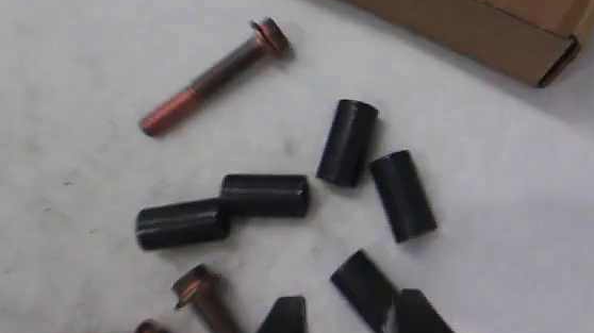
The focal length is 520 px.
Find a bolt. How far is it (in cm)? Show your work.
Pixel: (213, 77)
Edges: (141, 119), (280, 30)
Apparent size = √((280 - 141)² + (119 - 30)²) = 165 px
True size ≈ 6.8 cm
Distance = focal length × true size / apparent size = 520 × 6.8 / 165 = 21.4 cm
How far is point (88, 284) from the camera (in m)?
0.212
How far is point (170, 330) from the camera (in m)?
0.206
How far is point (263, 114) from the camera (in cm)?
21.6
